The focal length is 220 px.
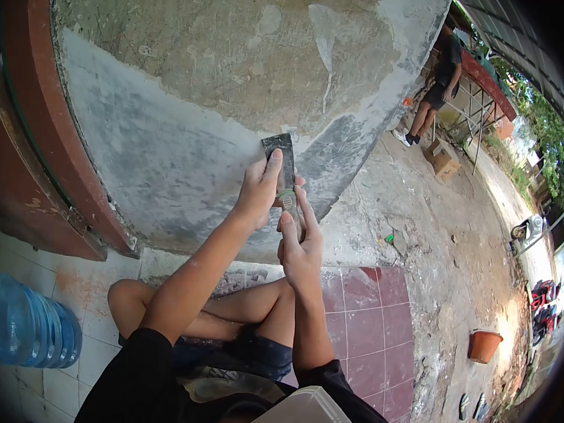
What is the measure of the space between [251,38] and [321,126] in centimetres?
17.2

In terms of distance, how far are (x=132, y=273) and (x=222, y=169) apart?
56.3cm

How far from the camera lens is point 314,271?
0.299 meters

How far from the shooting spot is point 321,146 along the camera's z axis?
1.169 feet

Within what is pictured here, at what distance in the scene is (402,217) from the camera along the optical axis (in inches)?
49.33

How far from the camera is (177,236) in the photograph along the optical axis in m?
0.619

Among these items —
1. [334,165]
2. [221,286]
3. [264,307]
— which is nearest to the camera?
[334,165]

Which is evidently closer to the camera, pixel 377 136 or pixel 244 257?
pixel 377 136

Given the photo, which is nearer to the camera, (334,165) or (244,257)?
(334,165)

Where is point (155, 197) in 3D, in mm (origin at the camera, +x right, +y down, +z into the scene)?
(-298, -34, 452)

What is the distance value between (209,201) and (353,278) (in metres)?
0.707

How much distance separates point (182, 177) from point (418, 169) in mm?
1943

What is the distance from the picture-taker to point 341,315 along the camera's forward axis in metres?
0.777

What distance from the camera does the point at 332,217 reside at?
3.529ft

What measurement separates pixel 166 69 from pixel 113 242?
23.84 inches

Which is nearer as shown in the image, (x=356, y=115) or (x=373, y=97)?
(x=373, y=97)

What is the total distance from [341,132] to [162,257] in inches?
28.45

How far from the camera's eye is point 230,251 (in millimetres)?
308

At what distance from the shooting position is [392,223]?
119.2cm

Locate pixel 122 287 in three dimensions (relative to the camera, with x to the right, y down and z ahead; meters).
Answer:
(-0.421, 0.208, 0.439)

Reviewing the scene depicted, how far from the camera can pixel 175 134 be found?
0.317 meters

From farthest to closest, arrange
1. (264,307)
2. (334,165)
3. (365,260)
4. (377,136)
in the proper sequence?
(365,260), (264,307), (334,165), (377,136)

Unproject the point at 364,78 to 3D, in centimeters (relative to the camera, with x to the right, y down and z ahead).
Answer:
(12.2, -18.6, 24.9)
